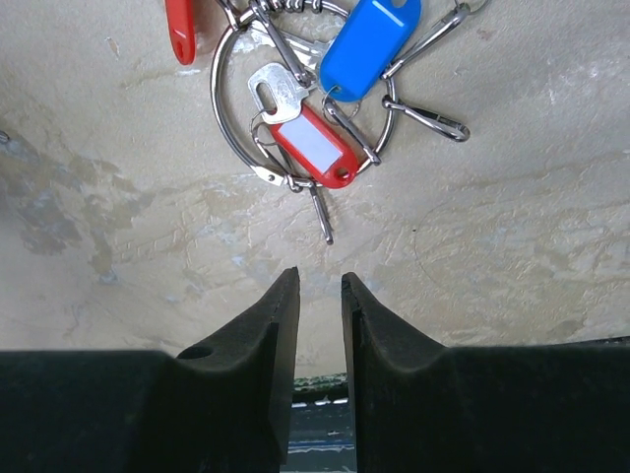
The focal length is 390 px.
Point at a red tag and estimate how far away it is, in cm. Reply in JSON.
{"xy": [180, 48], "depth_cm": 16.3}
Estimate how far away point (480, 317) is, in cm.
23.2
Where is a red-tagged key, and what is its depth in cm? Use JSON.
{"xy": [307, 137], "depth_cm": 17.8}
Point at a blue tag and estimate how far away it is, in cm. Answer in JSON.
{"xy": [377, 29], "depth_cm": 14.2}
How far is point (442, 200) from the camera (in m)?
0.190
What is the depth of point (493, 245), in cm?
20.0
